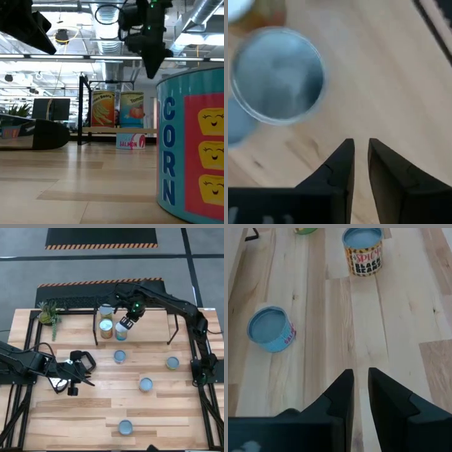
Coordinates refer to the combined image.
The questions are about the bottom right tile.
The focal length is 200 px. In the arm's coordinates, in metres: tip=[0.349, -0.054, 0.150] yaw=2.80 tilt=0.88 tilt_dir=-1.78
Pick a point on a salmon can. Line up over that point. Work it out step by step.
Salmon can: at (270, 330)
Going straight down, the gripper lands at: (372, 422)
Gap right in the picture ≈ -0.142 m
Gap up in the picture ≈ 0.132 m
Picture right, in the arm's axes = (cos(yaw), sin(yaw)) = (cos(2.80), sin(2.80)) = (-0.942, 0.335)
Picture up, in the arm's axes = (-sin(yaw), cos(yaw)) = (-0.335, -0.942)
Move = gap right × picture right + gap up × picture up = -0.142 × (-0.942, 0.335) + 0.132 × (-0.335, -0.942) = (0.090, -0.172) m
Target = tip + move = (0.349, -0.054) + (0.090, -0.172) = (0.439, -0.226) m
Distance to move = √(0.090² + (-0.172)²) = 0.194 m
Already lined up (within 0.02 m)? 0.194 ≥ 0.02, so no
